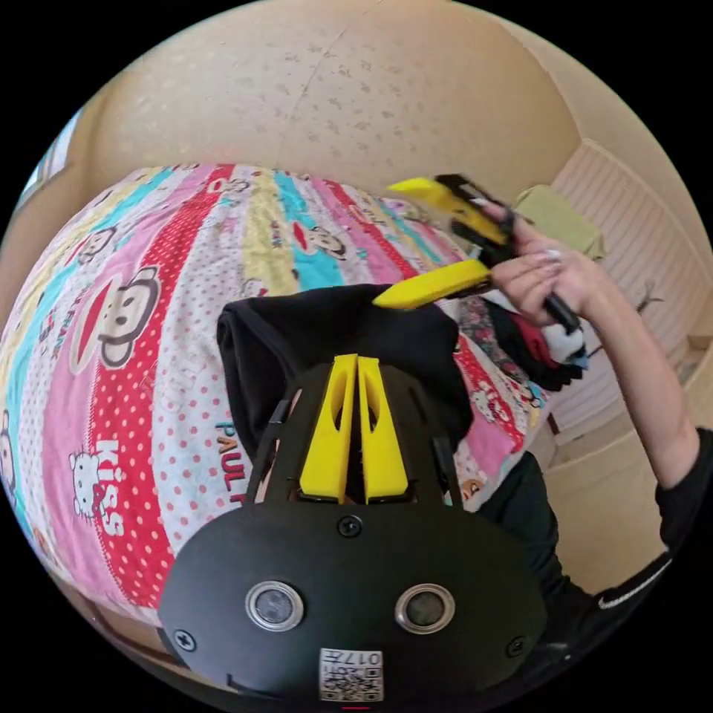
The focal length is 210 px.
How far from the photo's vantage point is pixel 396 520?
1.86 inches

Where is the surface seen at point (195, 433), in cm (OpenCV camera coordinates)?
(-15.9, 6.7, 16.1)

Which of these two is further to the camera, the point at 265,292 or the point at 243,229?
the point at 243,229

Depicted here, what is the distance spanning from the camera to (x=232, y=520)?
0.142 feet

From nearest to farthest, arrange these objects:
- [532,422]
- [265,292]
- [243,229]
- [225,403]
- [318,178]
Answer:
[225,403] < [265,292] < [243,229] < [532,422] < [318,178]

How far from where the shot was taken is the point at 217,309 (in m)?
0.248

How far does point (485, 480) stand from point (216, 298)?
0.490 meters

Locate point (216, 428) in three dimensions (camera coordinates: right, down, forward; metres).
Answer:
(-0.141, 0.064, 0.175)

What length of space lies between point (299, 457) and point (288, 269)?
0.378 m

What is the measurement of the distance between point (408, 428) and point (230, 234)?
19.68 inches

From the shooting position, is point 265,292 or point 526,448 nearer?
point 265,292

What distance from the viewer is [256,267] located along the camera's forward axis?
1.075 feet

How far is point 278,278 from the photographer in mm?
338

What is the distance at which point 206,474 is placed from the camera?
146 mm

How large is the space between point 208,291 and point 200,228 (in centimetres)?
23.0

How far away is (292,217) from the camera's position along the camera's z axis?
50.3 cm

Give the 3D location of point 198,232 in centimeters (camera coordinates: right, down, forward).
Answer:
(-33.6, -27.8, 31.0)

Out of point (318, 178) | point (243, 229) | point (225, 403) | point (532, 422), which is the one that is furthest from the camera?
point (318, 178)

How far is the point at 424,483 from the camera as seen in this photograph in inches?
2.44

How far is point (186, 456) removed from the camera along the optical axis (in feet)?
0.476

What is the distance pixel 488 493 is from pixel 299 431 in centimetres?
39.3

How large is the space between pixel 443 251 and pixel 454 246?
0.298 m

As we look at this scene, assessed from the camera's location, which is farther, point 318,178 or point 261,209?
point 318,178
